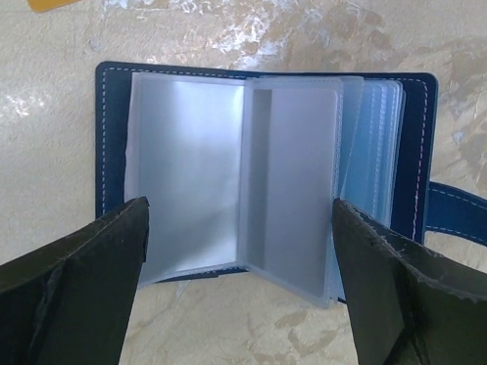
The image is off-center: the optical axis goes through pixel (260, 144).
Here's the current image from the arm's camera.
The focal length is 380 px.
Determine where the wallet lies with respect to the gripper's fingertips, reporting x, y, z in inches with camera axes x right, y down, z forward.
0.0, -0.7, 1.5
